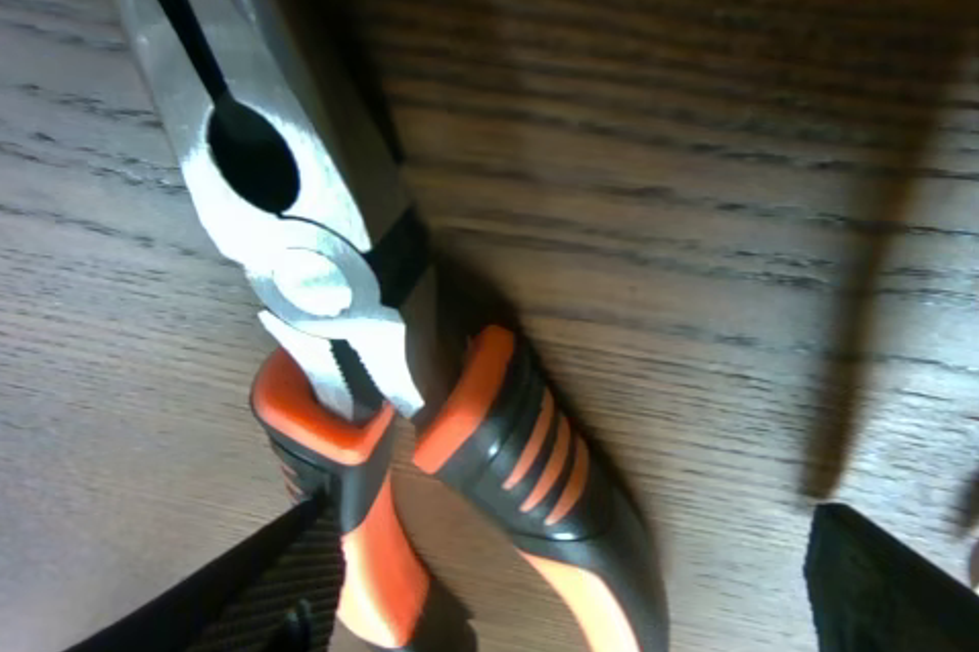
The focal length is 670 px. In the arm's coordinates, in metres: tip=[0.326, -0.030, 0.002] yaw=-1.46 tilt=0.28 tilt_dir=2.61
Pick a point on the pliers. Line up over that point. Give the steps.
Pliers: pixel (281, 150)
Where the gripper would land: (571, 535)
Error right in the picture ≈ -0.030 m
Error up in the picture ≈ 0.057 m
Picture right, in the arm's axes = (cos(yaw), sin(yaw)) = (cos(-1.46), sin(-1.46)) = (0.111, -0.994)
Picture up, in the arm's axes = (-sin(yaw), cos(yaw)) = (0.994, 0.111)
Move = error right × picture right + error up × picture up = -0.030 × (0.111, -0.994) + 0.057 × (0.994, 0.111) = (0.053, 0.036) m
New position = tip + move = (0.326, -0.030) + (0.053, 0.036) = (0.379, 0.006) m
Length of the move = √(0.053² + 0.036²) = 0.064 m
Lined up to begin with (within 0.02 m)? 0.064 ≥ 0.02, so no
